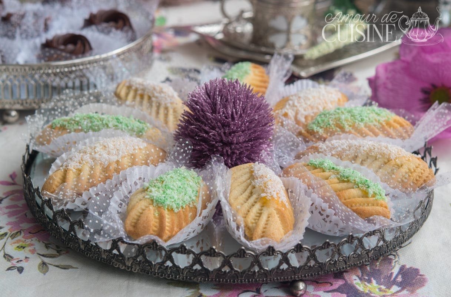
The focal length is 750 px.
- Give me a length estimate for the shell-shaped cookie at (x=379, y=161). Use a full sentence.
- Tip to tip, the shell-shaped cookie at (x=379, y=161) measures about 8.4 centimetres.
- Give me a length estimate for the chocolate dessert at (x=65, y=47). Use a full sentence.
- Tip to tip, the chocolate dessert at (x=65, y=47) measures about 4.2 centimetres.
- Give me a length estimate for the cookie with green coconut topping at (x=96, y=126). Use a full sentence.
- Tip to tip, the cookie with green coconut topping at (x=96, y=126) measures about 7.9 centimetres.
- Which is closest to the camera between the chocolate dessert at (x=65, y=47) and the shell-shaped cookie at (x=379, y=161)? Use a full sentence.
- Between the chocolate dessert at (x=65, y=47) and the shell-shaped cookie at (x=379, y=161), the lens is nearest to the shell-shaped cookie.
